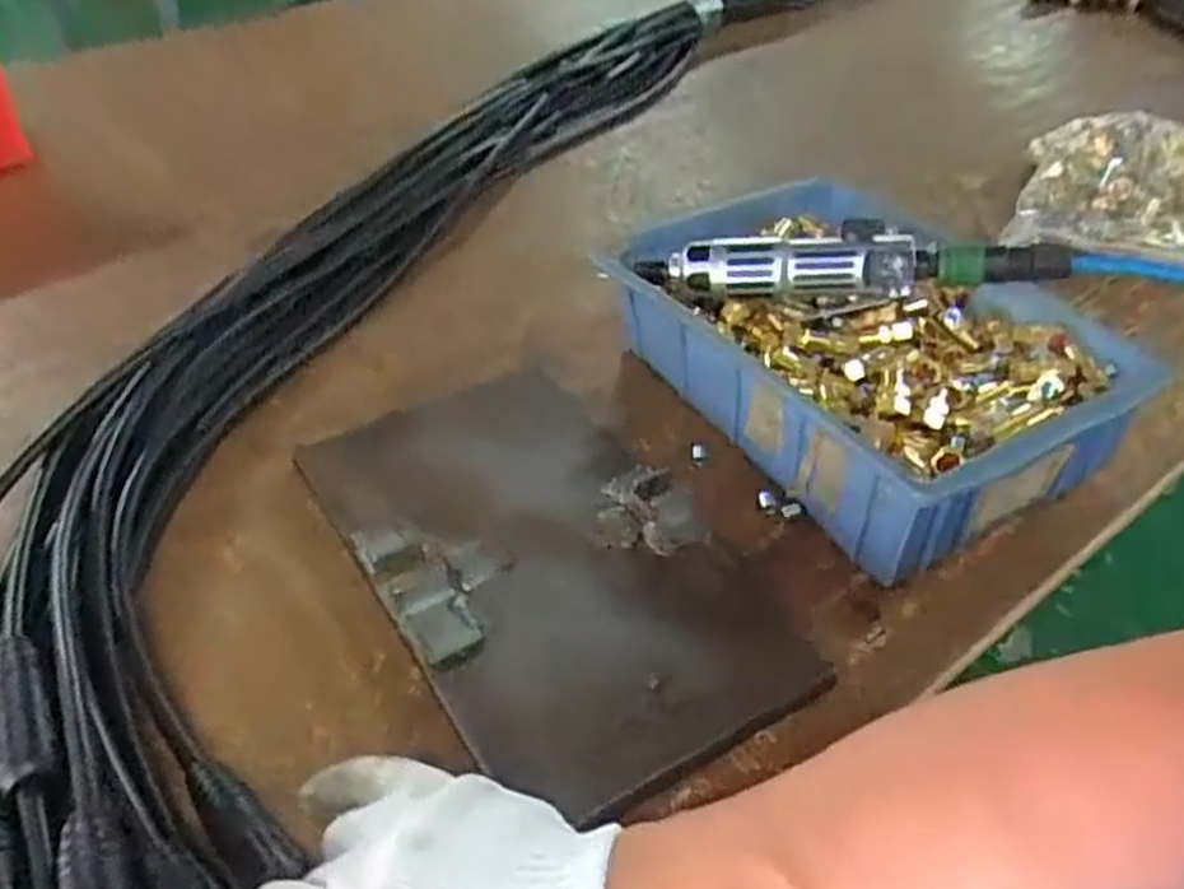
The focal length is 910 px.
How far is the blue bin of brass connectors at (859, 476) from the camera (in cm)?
59.6
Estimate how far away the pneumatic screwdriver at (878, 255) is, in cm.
57.6
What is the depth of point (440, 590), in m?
0.473
